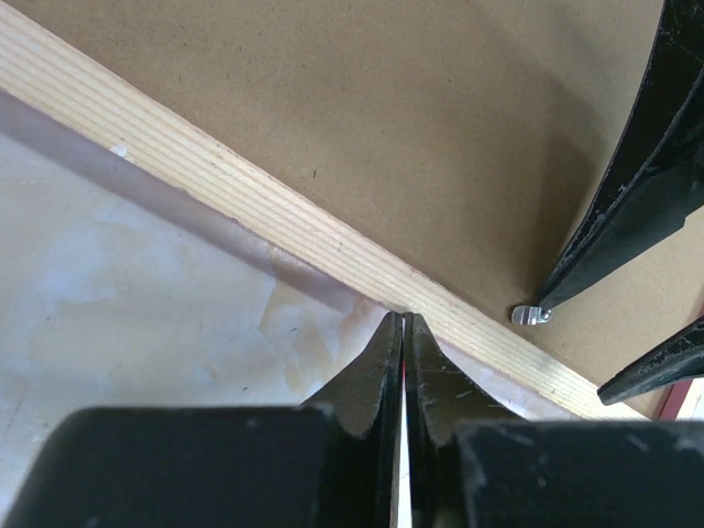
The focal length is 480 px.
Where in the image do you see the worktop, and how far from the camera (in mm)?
(95, 286), 131 mm

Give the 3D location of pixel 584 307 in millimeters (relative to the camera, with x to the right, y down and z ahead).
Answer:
(101, 19, 196)

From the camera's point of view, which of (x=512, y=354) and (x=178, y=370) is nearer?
(x=178, y=370)

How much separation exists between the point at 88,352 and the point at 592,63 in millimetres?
198

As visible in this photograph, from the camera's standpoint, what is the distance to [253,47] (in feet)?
0.421

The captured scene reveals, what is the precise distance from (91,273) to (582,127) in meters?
0.175

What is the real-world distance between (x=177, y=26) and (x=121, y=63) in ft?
0.053

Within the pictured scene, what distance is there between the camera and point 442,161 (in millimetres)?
156

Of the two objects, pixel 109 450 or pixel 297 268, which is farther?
pixel 297 268

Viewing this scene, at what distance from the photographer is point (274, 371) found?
15.4 cm

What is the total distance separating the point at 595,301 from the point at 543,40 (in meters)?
0.111

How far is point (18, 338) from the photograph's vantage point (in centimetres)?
12.6

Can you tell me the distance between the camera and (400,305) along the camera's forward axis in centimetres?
14.6

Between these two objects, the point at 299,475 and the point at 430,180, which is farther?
the point at 430,180

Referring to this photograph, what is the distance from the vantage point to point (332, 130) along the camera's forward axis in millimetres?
140

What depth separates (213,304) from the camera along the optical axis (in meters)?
0.144

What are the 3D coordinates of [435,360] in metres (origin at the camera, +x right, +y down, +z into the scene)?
(0.018, 0.021, 0.103)

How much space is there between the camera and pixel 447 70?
0.152 meters
